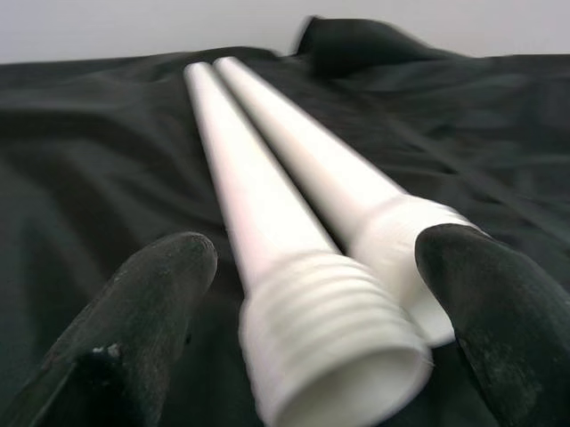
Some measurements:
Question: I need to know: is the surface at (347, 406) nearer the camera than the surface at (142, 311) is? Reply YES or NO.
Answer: NO

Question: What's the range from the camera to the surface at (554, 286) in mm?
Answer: 66 millimeters

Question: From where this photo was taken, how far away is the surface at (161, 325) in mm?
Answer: 65 millimeters

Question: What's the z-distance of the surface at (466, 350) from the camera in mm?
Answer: 73 millimeters

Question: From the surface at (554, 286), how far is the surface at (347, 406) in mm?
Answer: 60 millimeters

